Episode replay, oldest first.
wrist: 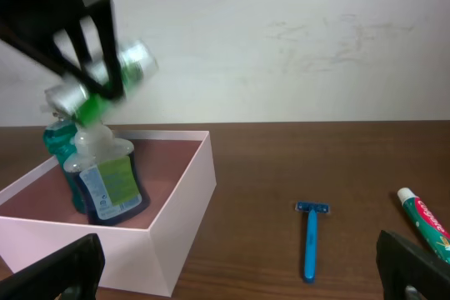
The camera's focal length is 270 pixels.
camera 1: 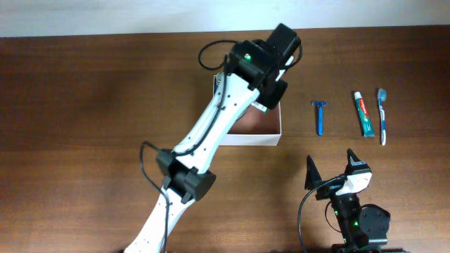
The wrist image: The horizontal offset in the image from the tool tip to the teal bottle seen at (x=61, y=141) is 8.3 in left.
